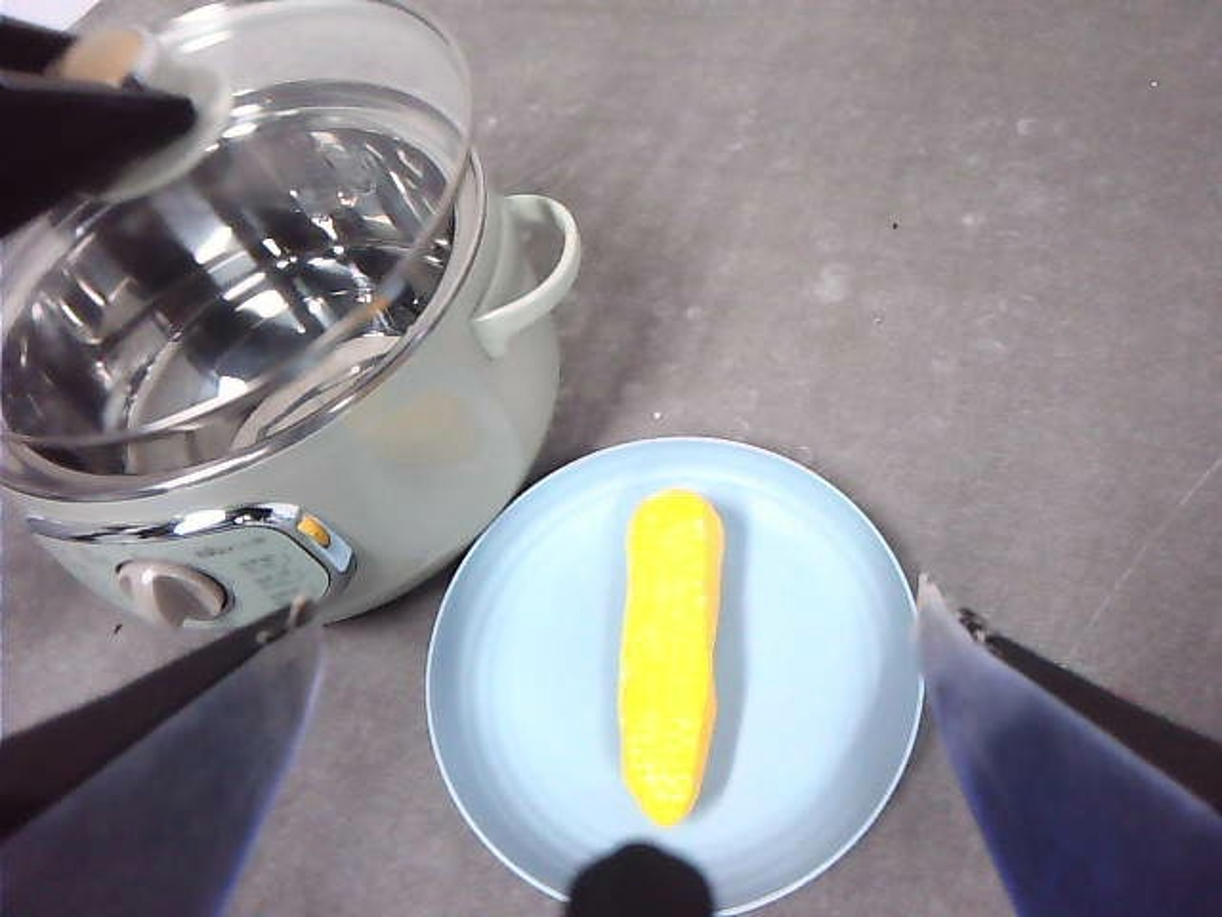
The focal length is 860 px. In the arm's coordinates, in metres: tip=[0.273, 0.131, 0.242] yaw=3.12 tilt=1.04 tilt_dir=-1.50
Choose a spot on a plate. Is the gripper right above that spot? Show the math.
Plate: pixel (821, 575)
Where the gripper would land: (719, 912)
Gap right in the image ≈ 0.053 m
Gap up in the image ≈ 0.126 m
Image right, in the arm's axes = (cos(yaw), sin(yaw)) = (cos(3.12), sin(3.12)) = (-1.000, 0.022)
Image up, in the arm's axes = (-sin(yaw), cos(yaw)) = (-0.022, -1.000)
Move = gap right × image right + gap up × image up = 0.053 × (-1.000, 0.022) + 0.126 × (-0.022, -1.000) = (-0.056, -0.125) m
New position = tip + move = (0.273, 0.131) + (-0.056, -0.125) = (0.217, 0.006) m
Distance to move = √((-0.056)² + (-0.125)²) = 0.137 m
Lined up (within 0.02 m)? 0.137 ≥ 0.02, so no
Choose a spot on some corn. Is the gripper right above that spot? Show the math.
Corn: pixel (673, 652)
Where the gripper would land: (719, 912)
Gap right in the image ≈ -0.010 m
Gap up in the image ≈ 0.083 m
Image right, in the arm's axes = (cos(yaw), sin(yaw)) = (cos(3.12), sin(3.12)) = (-1.000, 0.022)
Image up, in the arm's axes = (-sin(yaw), cos(yaw)) = (-0.022, -1.000)
Move = gap right × image right + gap up × image up = -0.010 × (-1.000, 0.022) + 0.083 × (-0.022, -1.000) = (0.008, -0.083) m
New position = tip + move = (0.273, 0.131) + (0.008, -0.083) = (0.281, 0.048) m
Distance to move = √(0.008² + (-0.083)²) = 0.083 m
Lined up (within 0.02 m)? 0.083 ≥ 0.02, so no
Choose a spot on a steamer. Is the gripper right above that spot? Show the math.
Steamer: pixel (461, 440)
Where the gripper would land: (719, 912)
Gap right in the image ≈ -0.090 m
Gap up in the image ≈ 0.160 m
Image right, in the arm's axes = (cos(yaw), sin(yaw)) = (cos(3.12), sin(3.12)) = (-1.000, 0.022)
Image up, in the arm's axes = (-sin(yaw), cos(yaw)) = (-0.022, -1.000)
Move = gap right × image right + gap up × image up = -0.090 × (-1.000, 0.022) + 0.160 × (-0.022, -1.000) = (0.086, -0.162) m
New position = tip + move = (0.273, 0.131) + (0.086, -0.162) = (0.359, -0.031) m
Distance to move = √(0.086² + (-0.162)²) = 0.183 m
Lined up (within 0.02 m)? 0.183 ≥ 0.02, so no
